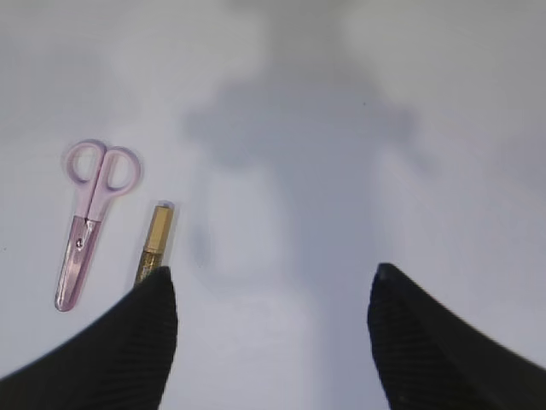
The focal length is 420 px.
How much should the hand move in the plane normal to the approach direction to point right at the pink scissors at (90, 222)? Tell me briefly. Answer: You'd move 12.6 cm left and 7.3 cm down.
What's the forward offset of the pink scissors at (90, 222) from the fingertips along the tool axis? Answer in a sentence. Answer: Measured along the approach axis, the fingertips are short of the pink scissors at (90, 222) by 16.8 cm.
